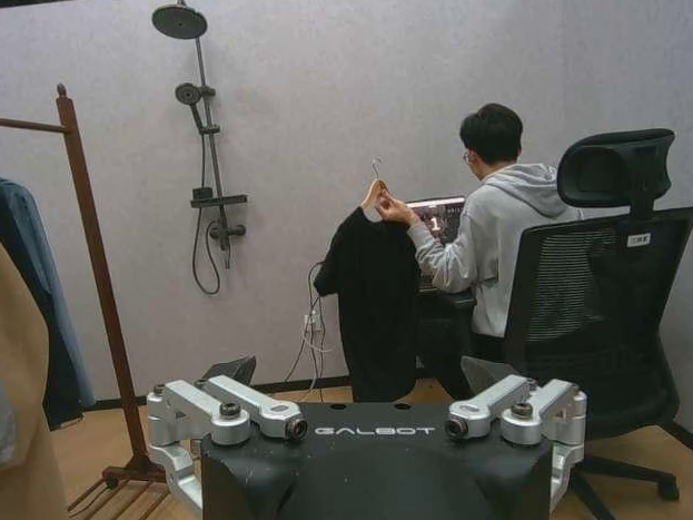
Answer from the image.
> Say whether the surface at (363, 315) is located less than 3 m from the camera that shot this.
Yes
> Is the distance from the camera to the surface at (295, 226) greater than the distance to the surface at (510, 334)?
Yes
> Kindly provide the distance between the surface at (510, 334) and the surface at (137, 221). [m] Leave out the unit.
2.02
